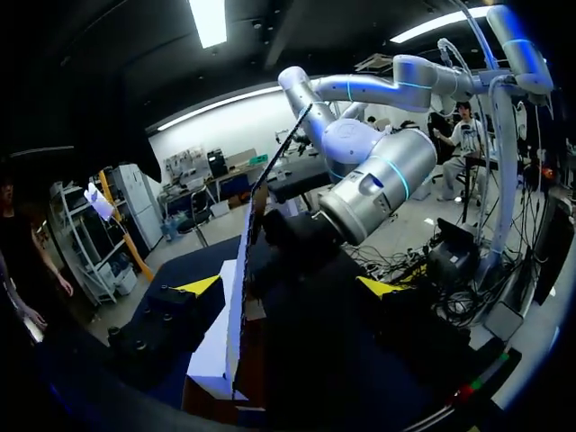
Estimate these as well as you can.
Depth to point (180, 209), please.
about 417 cm
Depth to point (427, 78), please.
about 31 cm
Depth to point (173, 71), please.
about 252 cm
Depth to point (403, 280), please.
about 108 cm
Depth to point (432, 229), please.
about 148 cm
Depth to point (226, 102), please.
about 398 cm
